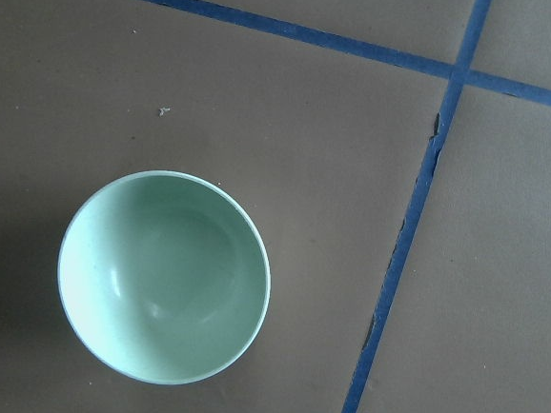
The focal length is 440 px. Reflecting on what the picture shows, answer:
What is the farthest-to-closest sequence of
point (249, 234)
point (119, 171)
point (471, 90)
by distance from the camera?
point (119, 171) → point (471, 90) → point (249, 234)

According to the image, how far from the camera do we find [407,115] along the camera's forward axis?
304 millimetres

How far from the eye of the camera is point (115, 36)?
31.3 centimetres

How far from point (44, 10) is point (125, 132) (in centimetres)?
10.5

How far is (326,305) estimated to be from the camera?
1.050ft

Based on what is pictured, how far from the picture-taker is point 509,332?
0.312 meters

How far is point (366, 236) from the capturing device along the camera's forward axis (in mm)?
313

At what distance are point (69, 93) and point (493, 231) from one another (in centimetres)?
31.7

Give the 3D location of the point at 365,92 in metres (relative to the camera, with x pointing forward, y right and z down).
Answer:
(0.304, 0.062, -0.078)

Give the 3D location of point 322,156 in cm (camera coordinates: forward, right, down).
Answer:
(31.0, 3.3, -3.5)

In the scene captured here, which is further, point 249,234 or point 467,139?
point 467,139

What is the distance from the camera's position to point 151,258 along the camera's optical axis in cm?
31.2

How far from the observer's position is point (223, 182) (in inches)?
12.52

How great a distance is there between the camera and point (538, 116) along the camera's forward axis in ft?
0.979

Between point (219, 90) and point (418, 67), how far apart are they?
0.137 metres

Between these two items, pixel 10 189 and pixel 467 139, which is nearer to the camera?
pixel 467 139

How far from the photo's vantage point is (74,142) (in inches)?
12.67

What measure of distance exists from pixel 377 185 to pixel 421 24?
0.111 meters

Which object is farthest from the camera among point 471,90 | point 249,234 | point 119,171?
point 119,171

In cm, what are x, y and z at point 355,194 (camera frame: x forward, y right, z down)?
(31.1, 5.6, -0.8)

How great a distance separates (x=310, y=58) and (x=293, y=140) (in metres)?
0.057

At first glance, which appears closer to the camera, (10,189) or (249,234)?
(249,234)

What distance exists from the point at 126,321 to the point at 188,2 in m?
0.227
